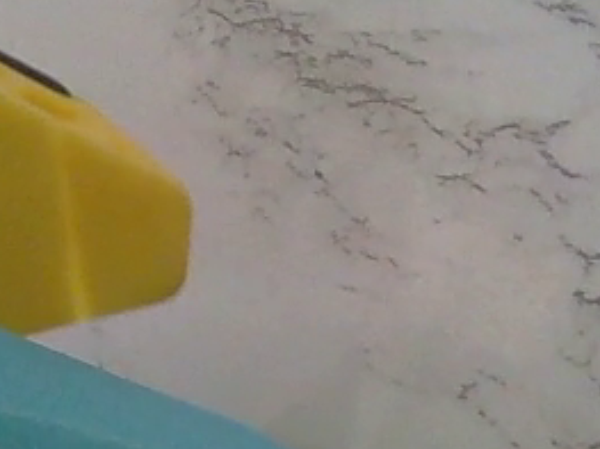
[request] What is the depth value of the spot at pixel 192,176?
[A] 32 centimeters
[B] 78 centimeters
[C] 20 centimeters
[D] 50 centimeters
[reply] C
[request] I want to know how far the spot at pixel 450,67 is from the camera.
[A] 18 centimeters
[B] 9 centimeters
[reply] A
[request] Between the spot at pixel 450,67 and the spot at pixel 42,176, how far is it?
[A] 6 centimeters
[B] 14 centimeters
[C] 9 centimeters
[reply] C
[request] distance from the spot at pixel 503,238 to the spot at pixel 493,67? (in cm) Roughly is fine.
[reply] 4 centimeters
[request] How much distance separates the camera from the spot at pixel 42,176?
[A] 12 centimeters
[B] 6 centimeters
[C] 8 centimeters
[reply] A
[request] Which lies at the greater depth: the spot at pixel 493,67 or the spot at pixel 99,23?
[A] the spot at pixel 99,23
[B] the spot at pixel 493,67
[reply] A
